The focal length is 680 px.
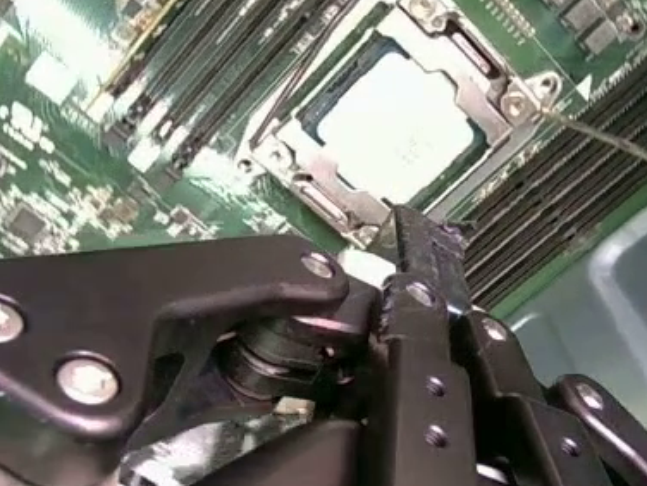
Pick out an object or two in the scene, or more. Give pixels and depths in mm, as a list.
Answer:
- locking lever (628, 143): 236 mm
- cpu (396, 135): 234 mm

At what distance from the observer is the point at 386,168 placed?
240 millimetres

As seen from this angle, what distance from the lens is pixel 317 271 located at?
0.367 ft

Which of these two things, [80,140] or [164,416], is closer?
[164,416]

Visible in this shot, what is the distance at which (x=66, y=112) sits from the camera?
242mm

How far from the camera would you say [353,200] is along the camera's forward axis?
247 millimetres

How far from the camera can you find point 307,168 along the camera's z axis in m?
0.242

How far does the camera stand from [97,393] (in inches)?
2.69

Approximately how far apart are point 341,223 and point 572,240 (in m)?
0.089

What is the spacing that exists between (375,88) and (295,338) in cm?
13.9

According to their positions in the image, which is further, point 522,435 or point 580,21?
point 580,21

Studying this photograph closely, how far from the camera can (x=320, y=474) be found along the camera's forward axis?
0.250ft

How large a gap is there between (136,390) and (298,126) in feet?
0.571

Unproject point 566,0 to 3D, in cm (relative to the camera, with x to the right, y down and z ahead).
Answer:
(7.8, -7.8, 21.9)

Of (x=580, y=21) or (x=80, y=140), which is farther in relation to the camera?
(x=80, y=140)

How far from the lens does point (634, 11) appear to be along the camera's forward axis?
221mm

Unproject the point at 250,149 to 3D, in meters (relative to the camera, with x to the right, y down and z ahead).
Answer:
(-0.025, -0.032, 0.241)
